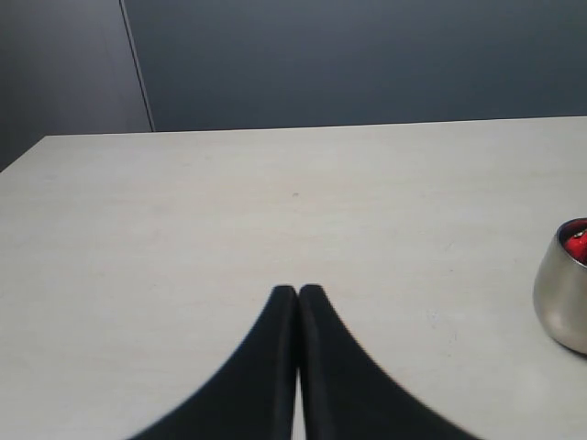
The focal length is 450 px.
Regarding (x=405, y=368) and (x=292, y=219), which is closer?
(x=405, y=368)

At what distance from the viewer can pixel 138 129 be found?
3.240ft

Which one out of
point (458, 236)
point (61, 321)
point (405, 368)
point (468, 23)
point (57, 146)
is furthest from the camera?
point (468, 23)

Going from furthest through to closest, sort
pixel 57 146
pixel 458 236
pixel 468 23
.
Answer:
pixel 468 23
pixel 57 146
pixel 458 236

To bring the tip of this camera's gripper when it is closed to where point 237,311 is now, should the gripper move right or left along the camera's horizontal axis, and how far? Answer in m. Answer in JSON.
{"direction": "left", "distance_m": 0.049}

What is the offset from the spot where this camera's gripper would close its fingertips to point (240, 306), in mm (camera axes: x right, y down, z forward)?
(-46, 61, 273)

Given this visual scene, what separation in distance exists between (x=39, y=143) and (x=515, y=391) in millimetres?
726

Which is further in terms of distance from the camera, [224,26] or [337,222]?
[224,26]

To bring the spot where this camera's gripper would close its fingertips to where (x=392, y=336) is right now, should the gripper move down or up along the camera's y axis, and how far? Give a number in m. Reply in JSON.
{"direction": "down", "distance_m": 0.076}

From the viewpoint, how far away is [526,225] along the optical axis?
18.73 inches

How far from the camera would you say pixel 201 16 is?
855 mm

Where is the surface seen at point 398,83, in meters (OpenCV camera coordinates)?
(0.217, -0.236, 0.923)

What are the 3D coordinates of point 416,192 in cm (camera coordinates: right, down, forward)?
(15.0, -0.9, 54.3)

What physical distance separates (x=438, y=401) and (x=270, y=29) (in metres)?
0.740

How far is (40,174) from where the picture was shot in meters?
0.627

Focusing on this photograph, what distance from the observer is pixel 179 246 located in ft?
1.548

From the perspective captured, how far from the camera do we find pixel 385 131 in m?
0.696

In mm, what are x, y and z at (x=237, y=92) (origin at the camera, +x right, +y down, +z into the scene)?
(-114, -224, 939)

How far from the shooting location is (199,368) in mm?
338

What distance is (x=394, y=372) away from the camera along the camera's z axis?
32.7 cm

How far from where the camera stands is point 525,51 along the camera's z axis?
877 mm

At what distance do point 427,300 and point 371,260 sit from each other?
0.222ft

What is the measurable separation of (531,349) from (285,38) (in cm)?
70.9

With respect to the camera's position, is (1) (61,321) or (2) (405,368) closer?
(2) (405,368)

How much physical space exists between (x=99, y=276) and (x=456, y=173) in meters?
0.430

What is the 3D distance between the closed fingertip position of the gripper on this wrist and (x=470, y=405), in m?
0.241

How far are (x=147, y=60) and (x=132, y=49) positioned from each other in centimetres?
3.3
